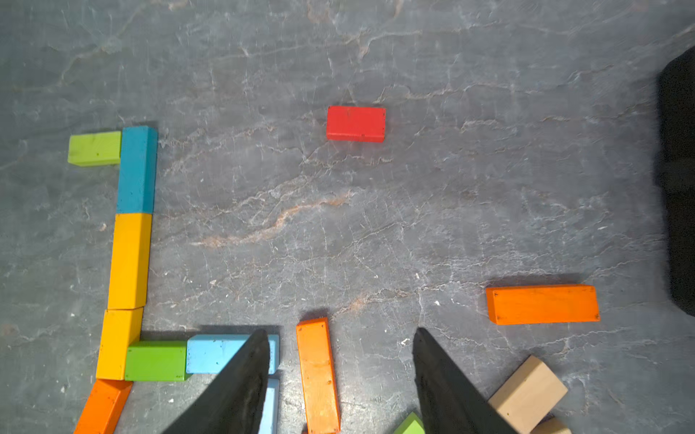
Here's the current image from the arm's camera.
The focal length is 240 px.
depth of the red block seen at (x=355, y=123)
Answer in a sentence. It's 252 millimeters away.
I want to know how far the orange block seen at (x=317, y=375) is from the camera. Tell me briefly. Maybe 225 millimeters.
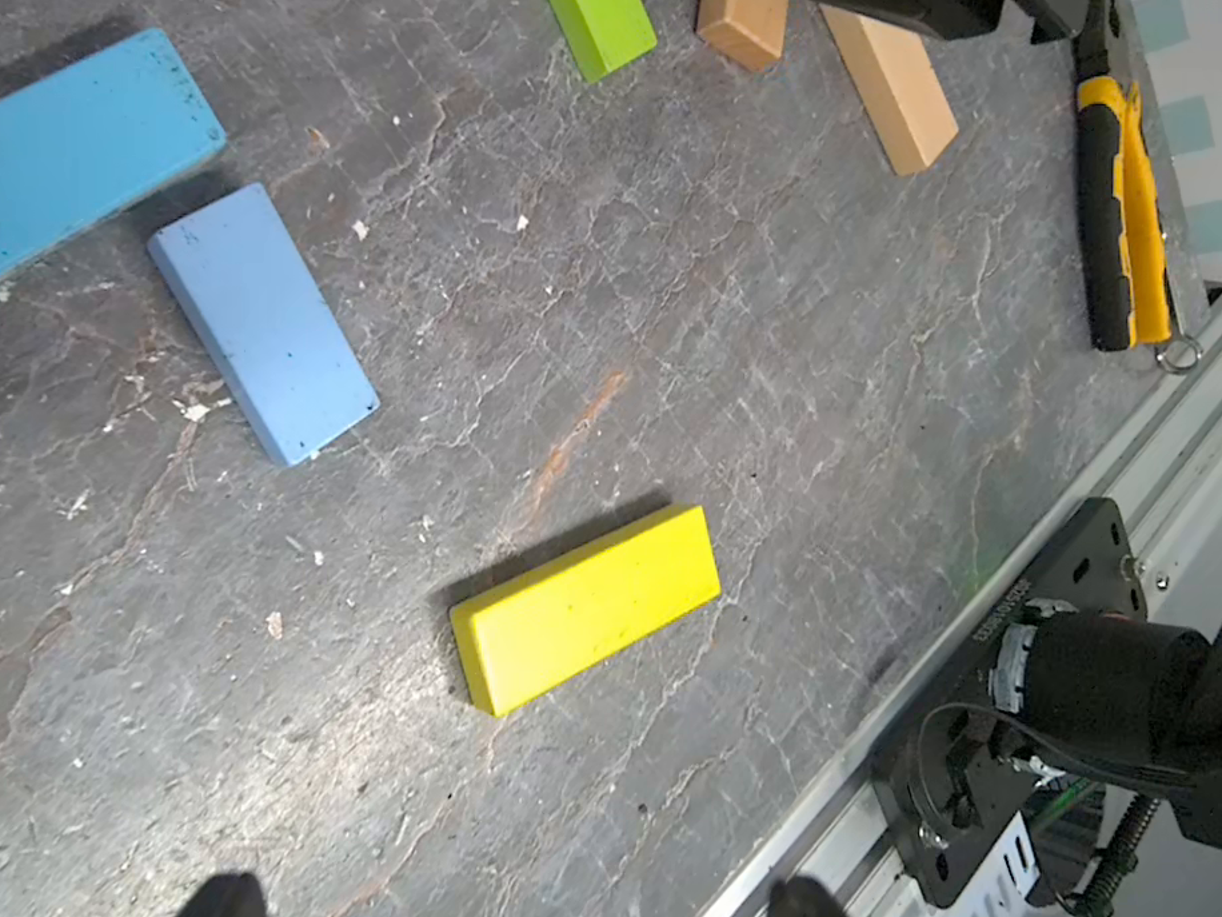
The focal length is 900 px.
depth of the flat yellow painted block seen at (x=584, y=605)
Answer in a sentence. It's 260 millimeters away.
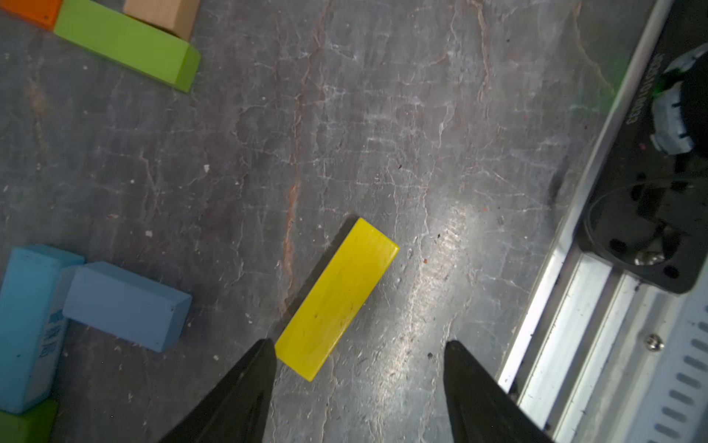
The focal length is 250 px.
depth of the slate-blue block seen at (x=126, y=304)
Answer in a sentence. It's 139 millimeters away.
